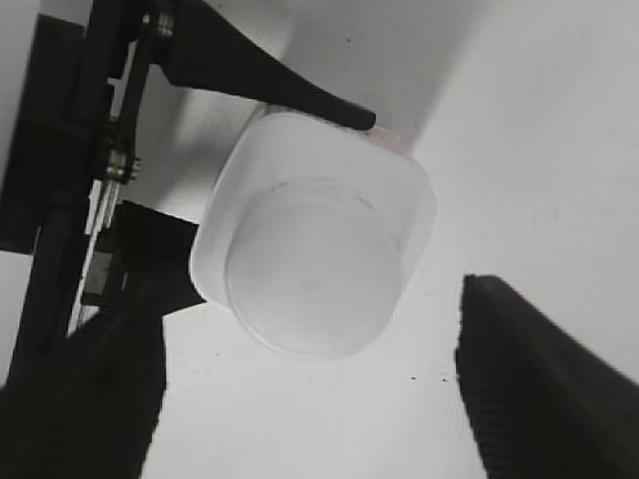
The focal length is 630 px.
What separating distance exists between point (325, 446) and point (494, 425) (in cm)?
20.7

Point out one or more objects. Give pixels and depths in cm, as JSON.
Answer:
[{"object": "round cap", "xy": [313, 269], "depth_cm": 13.6}]

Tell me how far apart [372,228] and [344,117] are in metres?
0.07

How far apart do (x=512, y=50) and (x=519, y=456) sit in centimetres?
18.0

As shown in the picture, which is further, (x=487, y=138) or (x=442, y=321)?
(x=442, y=321)

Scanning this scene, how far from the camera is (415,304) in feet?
0.90

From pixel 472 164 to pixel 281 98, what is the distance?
0.10 meters

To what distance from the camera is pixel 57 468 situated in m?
0.08

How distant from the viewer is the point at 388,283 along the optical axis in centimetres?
13.7

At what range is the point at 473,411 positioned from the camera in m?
0.12

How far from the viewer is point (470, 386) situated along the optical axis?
0.380ft

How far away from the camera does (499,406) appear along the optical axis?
103 mm

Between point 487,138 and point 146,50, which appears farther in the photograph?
point 487,138

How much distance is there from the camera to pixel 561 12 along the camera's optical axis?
0.23 m

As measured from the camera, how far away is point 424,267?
268mm

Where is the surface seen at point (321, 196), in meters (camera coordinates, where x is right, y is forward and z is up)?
(0.000, 0.134, 0.009)

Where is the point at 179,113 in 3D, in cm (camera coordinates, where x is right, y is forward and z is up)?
(-5.6, 24.9, 5.0)

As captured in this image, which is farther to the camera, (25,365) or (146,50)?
(25,365)
